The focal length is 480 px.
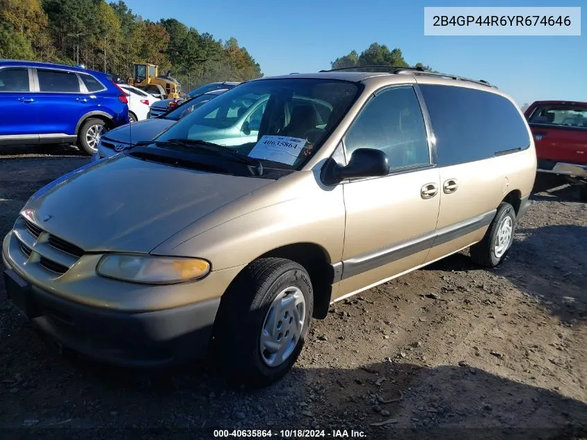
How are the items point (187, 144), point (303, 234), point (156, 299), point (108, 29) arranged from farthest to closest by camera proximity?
point (108, 29) → point (187, 144) → point (303, 234) → point (156, 299)

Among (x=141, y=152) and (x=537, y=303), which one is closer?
(x=141, y=152)

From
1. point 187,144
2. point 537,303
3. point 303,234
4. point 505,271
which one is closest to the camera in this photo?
point 303,234

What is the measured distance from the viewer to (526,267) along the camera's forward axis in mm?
5057

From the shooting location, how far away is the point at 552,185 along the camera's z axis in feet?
33.4

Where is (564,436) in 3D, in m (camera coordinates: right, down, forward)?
(1.40, 1.12, 2.46)

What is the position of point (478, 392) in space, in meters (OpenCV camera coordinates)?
(1.09, 1.01, 2.81)

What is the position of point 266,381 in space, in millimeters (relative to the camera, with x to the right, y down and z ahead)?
(-146, 884, 2603)

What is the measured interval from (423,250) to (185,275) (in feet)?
6.89

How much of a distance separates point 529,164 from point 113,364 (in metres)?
4.47

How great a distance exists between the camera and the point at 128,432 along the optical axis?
2.27 m

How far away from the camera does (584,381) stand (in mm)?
3027

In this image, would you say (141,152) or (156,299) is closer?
(156,299)

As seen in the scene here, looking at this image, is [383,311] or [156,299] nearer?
[156,299]

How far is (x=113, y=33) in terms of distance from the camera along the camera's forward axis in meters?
60.1

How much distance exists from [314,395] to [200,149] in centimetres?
167

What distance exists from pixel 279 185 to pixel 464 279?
2.73 m

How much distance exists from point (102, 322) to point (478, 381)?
7.20 feet

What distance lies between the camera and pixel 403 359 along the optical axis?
3116 millimetres

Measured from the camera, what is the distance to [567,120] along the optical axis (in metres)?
9.22

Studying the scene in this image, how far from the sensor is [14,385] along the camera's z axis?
254 centimetres

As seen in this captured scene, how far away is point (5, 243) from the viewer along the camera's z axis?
280 cm

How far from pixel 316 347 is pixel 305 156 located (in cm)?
126
